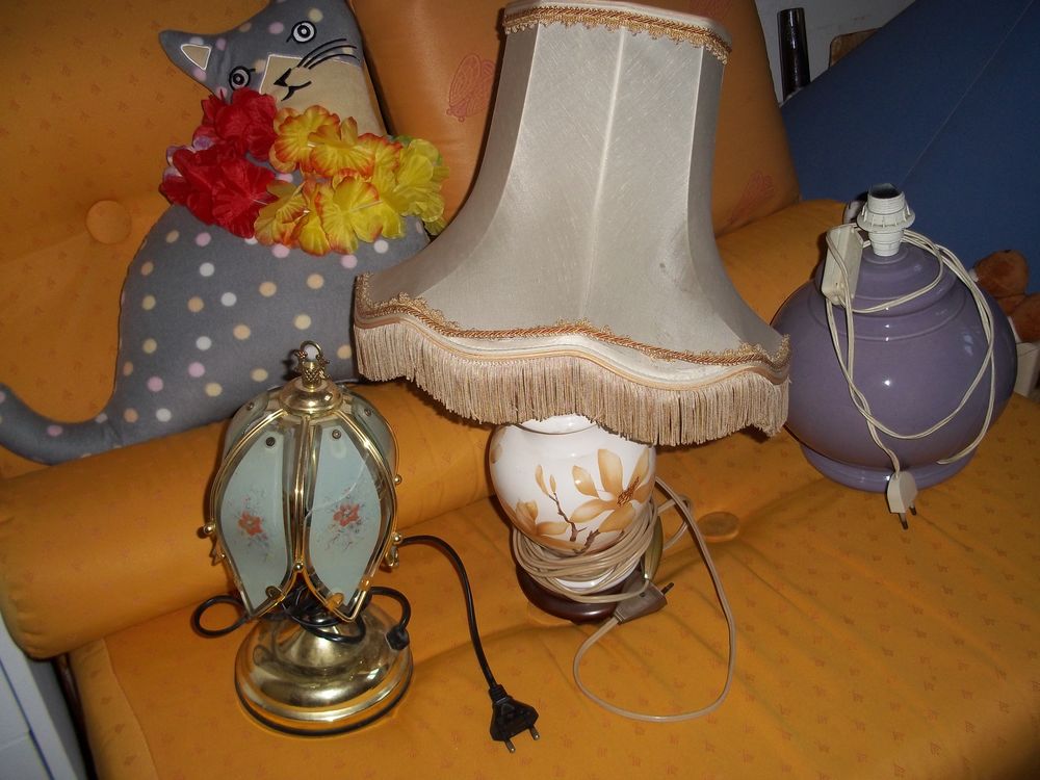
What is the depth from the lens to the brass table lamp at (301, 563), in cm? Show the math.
Opposite edges: (304, 342), (333, 733)
Actual size across the view ≈ 25.1 cm
Size in pixels = √((333 − 304)² + (733 − 342)²) = 392 px
Focal length ≈ 1080 px
Distance from the camera = focal length × actual size ÷ size in pixels = 1080 × 25.1 ÷ 392 = 69.2 cm
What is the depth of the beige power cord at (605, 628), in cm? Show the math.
Opposite edges: (658, 479), (658, 723)
Actual size across the view ≈ 17.8 cm
Size in pixels = 723 − 479 = 244 px
Distance from the camera = focal length × actual size ÷ size in pixels = 1080 × 17.8 ÷ 244 = 78.8 cm
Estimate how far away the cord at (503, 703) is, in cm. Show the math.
Opposite edges: (195, 610), (538, 737)
Actual size across the view ≈ 25.7 cm
Size in pixels = √((538 − 195)² + (737 − 610)²) = 366 px
Distance from the camera = focal length × actual size ÷ size in pixels = 1080 × 25.7 ÷ 366 = 75.8 cm
